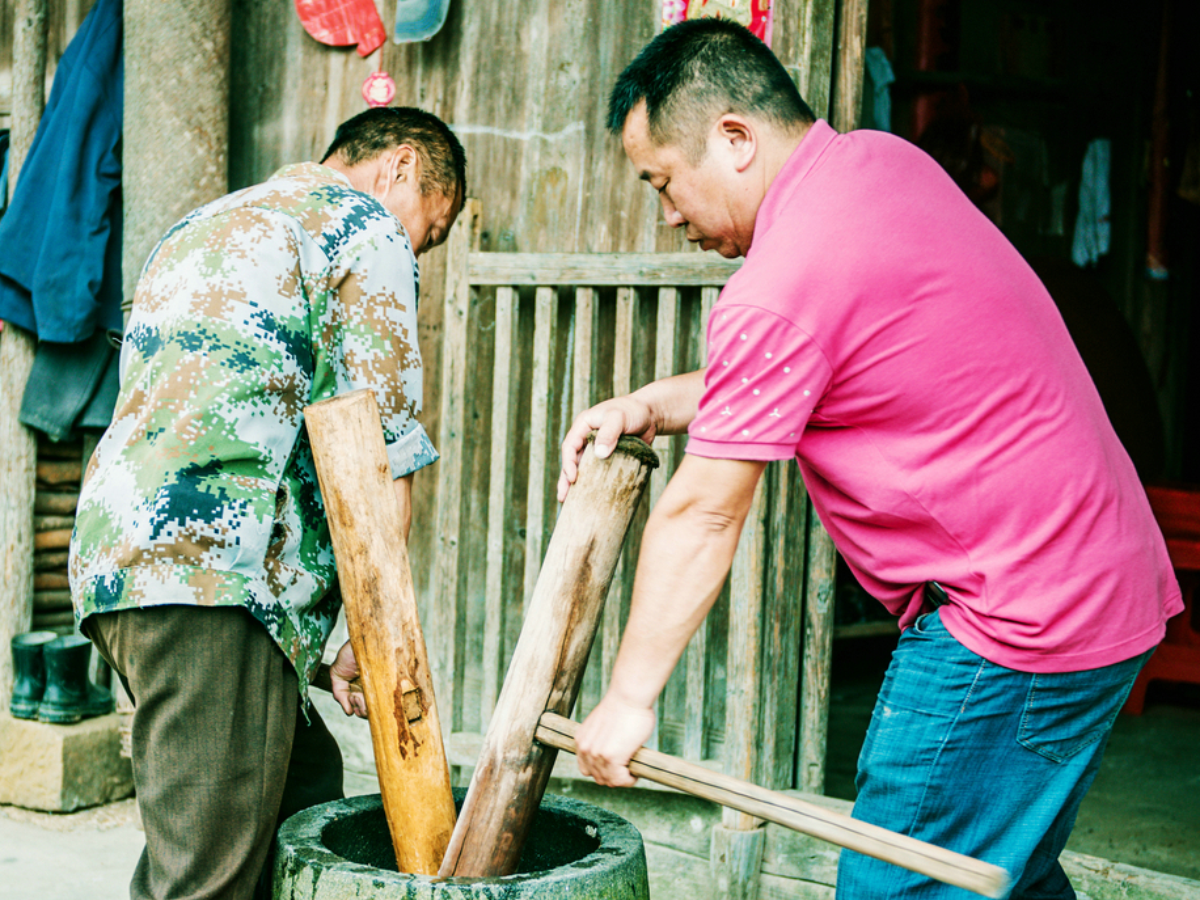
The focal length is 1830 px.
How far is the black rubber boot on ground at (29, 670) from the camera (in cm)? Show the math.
Edge pixels: (34, 631), (16, 718)
Real span ~ 29.8 cm
Span in the image = sqrt((34 - 16)**2 + (718 - 631)**2) = 89 px
Depth = focal length * real span / span in the image = 1830 * 29.8 / 89 = 612.7 cm
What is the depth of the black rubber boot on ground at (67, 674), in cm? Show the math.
Edge pixels: (65, 635), (61, 724)
Real span ~ 29.8 cm
Span in the image = sqrt((65 - 61)**2 + (724 - 635)**2) = 89 px
Depth = focal length * real span / span in the image = 1830 * 29.8 / 89 = 612.7 cm
